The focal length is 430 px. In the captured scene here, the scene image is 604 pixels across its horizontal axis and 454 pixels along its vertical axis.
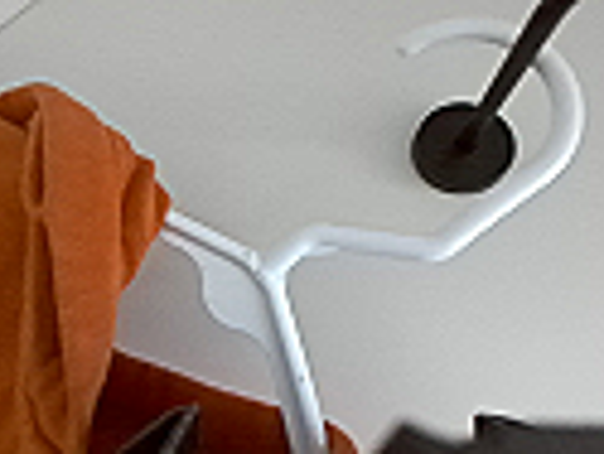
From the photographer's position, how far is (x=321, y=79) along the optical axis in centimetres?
25.9

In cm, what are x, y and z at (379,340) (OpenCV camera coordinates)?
(3.8, 5.7, 22.0)

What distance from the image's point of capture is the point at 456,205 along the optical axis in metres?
0.236

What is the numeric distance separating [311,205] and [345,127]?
0.049 m

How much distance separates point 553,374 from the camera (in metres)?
0.214

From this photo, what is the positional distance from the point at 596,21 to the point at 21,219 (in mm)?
307

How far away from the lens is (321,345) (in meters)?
0.220

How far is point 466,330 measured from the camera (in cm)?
22.0

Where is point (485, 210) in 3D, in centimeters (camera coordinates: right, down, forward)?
(9.4, -0.9, 23.4)

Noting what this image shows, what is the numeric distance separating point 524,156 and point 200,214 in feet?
0.578

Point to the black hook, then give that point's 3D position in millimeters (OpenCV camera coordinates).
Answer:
[466, 142], at (82, -43, 229)

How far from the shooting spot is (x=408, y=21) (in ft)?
0.877

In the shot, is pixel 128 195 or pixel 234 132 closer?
pixel 128 195

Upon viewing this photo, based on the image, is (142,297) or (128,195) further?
(142,297)

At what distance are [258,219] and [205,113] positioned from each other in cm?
7.5

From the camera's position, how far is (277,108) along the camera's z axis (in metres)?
0.255

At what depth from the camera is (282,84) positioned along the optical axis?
25.9 centimetres
